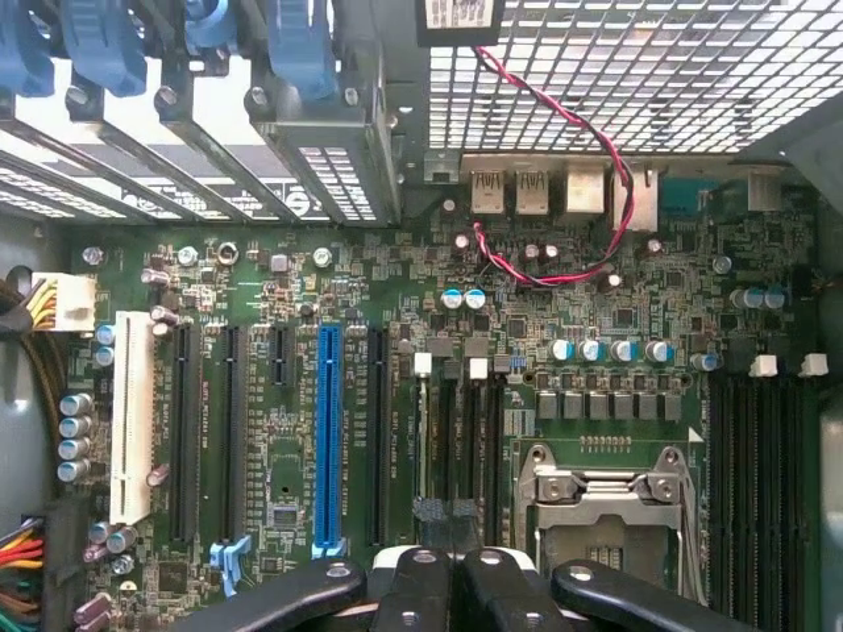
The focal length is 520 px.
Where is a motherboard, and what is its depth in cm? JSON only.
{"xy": [358, 385], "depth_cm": 22.2}
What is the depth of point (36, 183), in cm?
16.7
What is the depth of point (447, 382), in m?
0.207
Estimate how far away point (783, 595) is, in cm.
21.5
